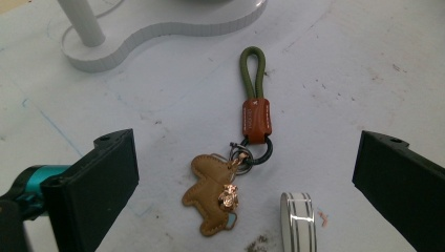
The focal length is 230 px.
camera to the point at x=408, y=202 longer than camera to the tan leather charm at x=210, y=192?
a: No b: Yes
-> a
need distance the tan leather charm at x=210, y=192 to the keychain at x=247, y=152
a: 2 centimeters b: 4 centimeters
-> b
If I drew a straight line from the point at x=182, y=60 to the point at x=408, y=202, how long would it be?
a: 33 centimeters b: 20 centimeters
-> b
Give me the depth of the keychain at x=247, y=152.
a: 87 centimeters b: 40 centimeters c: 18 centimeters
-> c
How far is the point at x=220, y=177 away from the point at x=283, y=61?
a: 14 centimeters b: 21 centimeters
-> a
